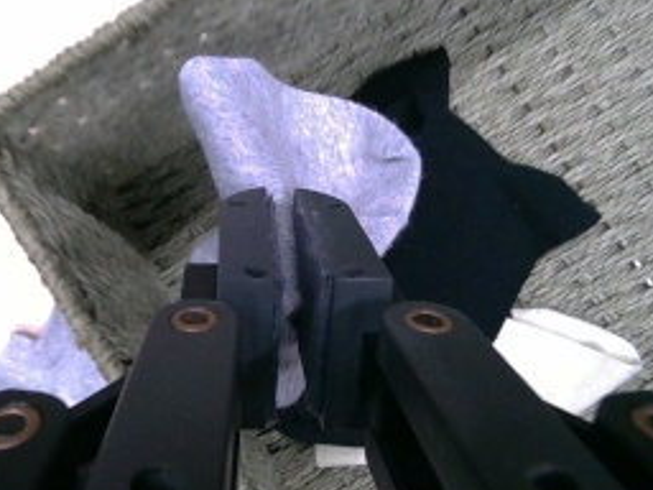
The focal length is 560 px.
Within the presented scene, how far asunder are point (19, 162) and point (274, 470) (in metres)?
0.17

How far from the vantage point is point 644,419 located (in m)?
0.07

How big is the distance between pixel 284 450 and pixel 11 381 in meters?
0.13

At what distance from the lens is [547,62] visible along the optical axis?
26.5 centimetres

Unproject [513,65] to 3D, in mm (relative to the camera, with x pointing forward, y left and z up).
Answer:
(264, -83, 82)

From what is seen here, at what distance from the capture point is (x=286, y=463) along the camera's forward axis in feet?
0.83

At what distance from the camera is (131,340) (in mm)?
161

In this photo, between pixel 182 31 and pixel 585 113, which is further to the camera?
pixel 585 113

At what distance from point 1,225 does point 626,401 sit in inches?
10.69

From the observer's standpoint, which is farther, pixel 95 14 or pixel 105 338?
pixel 95 14

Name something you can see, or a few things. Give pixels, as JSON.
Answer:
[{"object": "pale grey sock", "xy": [302, 154]}]

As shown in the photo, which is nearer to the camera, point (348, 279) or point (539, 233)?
point (348, 279)

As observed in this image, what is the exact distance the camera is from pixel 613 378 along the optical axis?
0.26 metres

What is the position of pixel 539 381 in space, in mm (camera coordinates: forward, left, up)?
(251, -89, -58)

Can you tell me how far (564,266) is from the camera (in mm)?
264

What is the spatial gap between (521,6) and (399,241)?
5.02 inches

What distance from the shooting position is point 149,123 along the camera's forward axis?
0.21m

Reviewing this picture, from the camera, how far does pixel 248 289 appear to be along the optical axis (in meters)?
0.09
